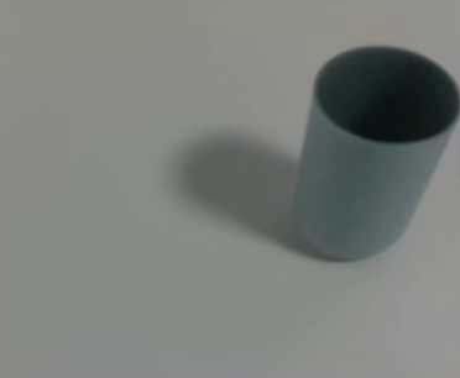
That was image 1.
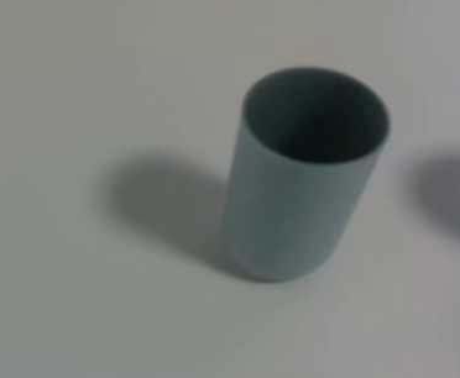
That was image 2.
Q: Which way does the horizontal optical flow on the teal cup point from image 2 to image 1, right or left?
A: right
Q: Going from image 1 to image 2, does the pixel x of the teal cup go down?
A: yes
